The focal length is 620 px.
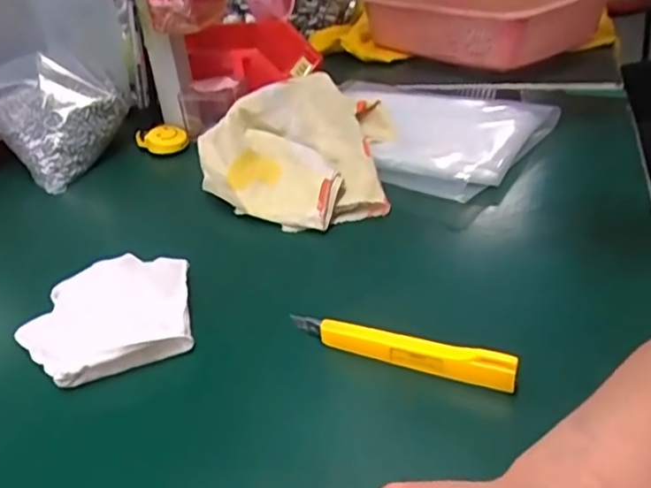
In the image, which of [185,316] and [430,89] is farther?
[430,89]

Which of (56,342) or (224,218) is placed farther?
(224,218)

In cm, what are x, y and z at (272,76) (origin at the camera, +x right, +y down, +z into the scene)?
(-5.7, -18.2, 67.1)

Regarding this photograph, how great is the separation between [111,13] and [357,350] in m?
0.437

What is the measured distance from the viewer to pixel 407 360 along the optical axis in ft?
1.164

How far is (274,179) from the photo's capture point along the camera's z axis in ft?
1.701

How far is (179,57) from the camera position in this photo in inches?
25.29

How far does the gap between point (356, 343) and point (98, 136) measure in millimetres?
402

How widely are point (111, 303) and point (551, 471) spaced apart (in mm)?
288

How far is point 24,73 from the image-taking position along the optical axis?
1.995ft

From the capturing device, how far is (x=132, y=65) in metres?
0.635

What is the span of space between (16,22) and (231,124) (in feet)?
0.807

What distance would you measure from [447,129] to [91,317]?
0.353m

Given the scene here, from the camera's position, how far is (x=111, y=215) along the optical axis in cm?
63.4

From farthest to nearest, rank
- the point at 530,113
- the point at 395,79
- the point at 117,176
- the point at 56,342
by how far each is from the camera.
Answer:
the point at 395,79, the point at 117,176, the point at 530,113, the point at 56,342

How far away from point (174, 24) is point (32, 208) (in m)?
0.234

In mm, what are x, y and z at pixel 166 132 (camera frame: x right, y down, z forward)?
(-167, -118, 642)

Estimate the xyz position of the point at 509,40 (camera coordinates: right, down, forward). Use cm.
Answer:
(20.9, -23.3, 72.1)

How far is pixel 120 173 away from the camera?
2.162 feet

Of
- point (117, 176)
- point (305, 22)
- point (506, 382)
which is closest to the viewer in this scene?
point (506, 382)

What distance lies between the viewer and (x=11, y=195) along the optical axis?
0.609m

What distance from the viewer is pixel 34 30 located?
1.937 feet

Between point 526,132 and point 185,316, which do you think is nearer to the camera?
point 185,316
